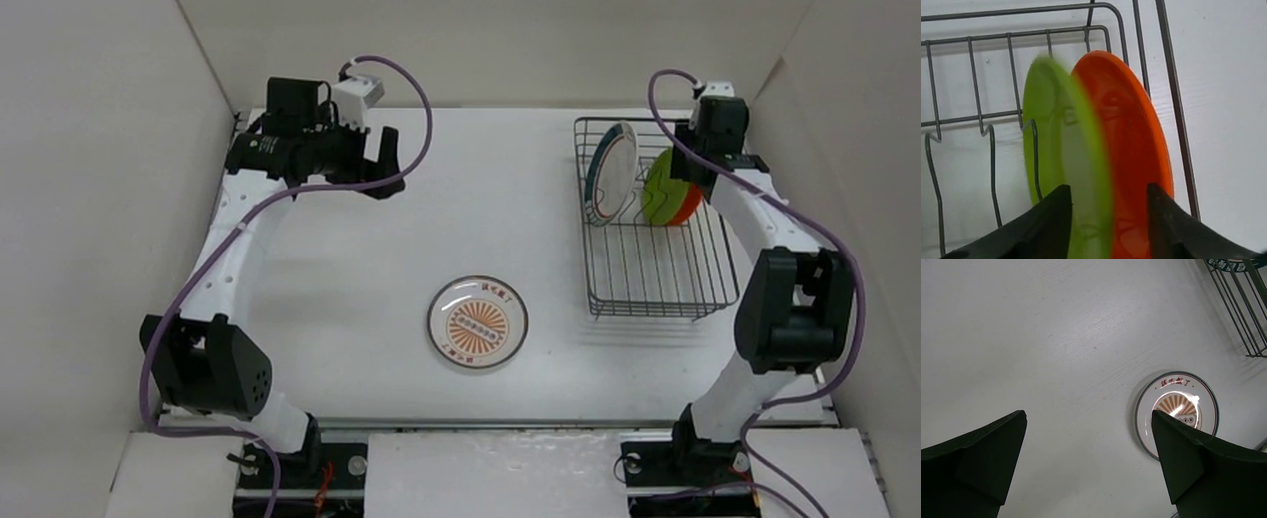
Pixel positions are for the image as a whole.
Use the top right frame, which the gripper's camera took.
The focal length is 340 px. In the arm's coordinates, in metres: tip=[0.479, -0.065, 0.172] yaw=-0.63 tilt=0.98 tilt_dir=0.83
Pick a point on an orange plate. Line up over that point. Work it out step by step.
Orange plate: pixel (1137, 162)
Going straight down, the gripper lands at: (1109, 191)
Error right in the picture ≈ 0.016 m
Error up in the picture ≈ 0.013 m
Picture right, in the arm's axes = (cos(yaw), sin(yaw)) = (cos(-0.63), sin(-0.63)) = (0.808, -0.589)
Picture up, in the arm's axes = (-sin(yaw), cos(yaw)) = (0.589, 0.808)
Move = error right × picture right + error up × picture up = 0.016 × (0.808, -0.589) + 0.013 × (0.589, 0.808) = (0.021, 0.001) m
Target = tip + move = (0.479, -0.065) + (0.021, 0.001) = (0.500, -0.064) m
Length of the move = √(0.021² + 0.001²) = 0.021 m
Lined up before moving (within 0.02 m)? 0.021 ≥ 0.02, so no
